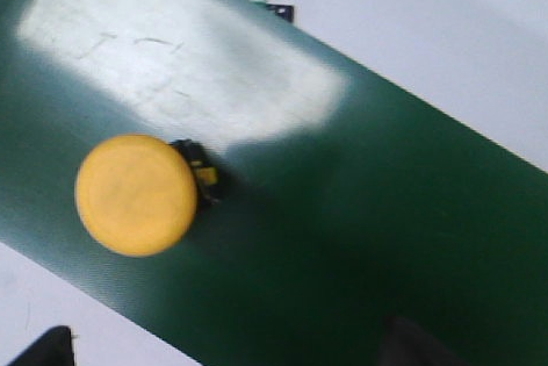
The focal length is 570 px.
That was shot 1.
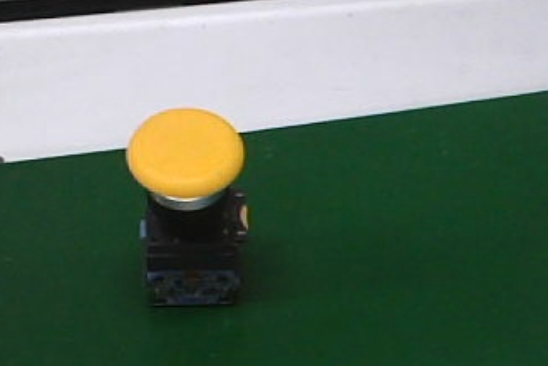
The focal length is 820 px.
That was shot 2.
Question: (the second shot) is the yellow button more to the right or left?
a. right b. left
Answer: b

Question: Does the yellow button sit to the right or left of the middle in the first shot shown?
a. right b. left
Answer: b

